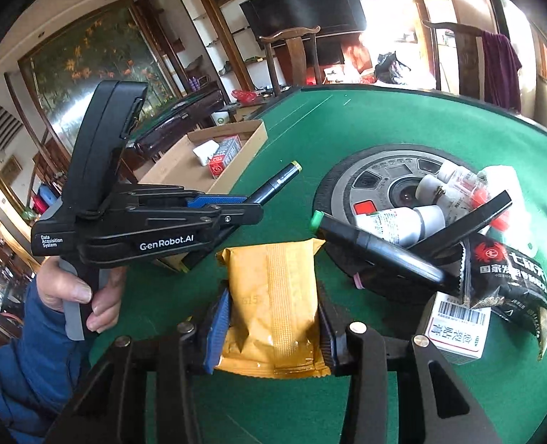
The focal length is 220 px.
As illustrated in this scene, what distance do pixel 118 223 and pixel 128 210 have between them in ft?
0.049

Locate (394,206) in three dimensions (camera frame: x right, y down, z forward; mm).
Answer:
(125, -16, 202)

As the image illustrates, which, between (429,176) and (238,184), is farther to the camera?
(238,184)

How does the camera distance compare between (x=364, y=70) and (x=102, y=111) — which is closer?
(x=102, y=111)

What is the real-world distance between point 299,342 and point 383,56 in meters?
2.039

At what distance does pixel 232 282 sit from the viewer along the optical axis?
0.348 ft

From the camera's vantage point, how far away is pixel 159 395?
4.1 centimetres

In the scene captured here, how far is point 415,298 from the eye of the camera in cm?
13.7

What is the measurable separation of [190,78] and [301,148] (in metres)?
3.428

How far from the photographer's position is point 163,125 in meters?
1.398

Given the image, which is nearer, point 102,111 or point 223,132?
point 102,111

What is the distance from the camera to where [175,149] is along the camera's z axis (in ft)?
1.431

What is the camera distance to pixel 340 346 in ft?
0.225

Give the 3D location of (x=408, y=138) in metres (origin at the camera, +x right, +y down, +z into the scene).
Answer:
(0.207, -0.130, 0.277)

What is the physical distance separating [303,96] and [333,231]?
22.18 inches

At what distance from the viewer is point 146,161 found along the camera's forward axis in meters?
2.182

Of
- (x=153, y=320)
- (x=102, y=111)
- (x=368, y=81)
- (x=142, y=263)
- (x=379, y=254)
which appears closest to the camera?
(x=102, y=111)

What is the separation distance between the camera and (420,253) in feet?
0.432

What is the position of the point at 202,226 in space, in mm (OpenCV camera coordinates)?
(-42, 2, 125)

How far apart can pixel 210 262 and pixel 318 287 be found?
0.525 feet

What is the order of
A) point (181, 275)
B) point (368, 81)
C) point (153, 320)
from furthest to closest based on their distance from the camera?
point (368, 81) → point (181, 275) → point (153, 320)

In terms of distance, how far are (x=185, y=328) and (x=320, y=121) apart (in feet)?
1.386

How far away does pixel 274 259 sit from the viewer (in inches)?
4.28
